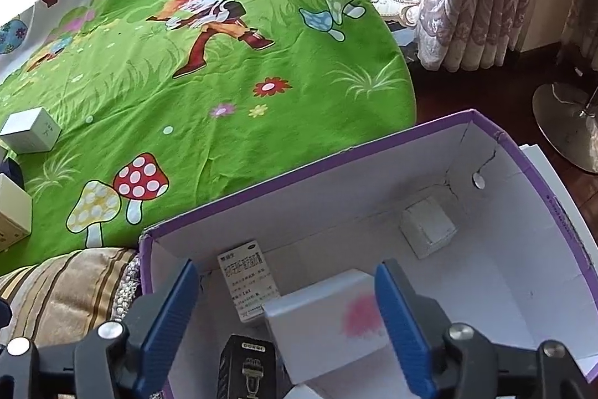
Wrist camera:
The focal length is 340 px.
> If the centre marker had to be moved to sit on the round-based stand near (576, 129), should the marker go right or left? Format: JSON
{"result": "right"}
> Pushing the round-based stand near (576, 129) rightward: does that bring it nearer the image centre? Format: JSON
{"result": "no"}
